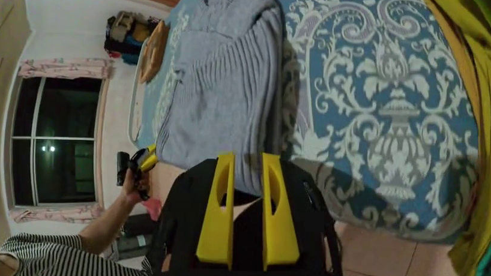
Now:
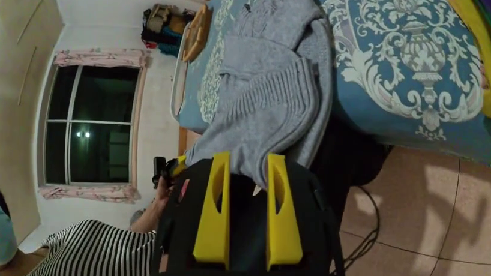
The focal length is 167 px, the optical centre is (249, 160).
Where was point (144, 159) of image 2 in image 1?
[109, 178]
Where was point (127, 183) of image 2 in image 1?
[94, 202]
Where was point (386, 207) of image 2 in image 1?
[345, 238]
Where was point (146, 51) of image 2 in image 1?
[108, 61]
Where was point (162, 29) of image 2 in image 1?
[125, 38]
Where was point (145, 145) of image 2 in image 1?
[108, 162]
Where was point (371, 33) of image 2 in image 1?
[333, 110]
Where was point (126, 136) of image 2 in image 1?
[91, 150]
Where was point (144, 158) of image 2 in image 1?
[109, 177]
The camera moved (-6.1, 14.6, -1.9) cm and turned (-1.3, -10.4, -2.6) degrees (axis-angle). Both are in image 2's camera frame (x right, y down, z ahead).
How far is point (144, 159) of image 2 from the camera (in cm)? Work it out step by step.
In image 1: (109, 178)
Lens distortion: too large to triangulate
Depth ≈ 277.6 cm
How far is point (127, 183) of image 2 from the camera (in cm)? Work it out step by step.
In image 1: (94, 202)
Lens distortion: too large to triangulate
Depth ≈ 275.4 cm
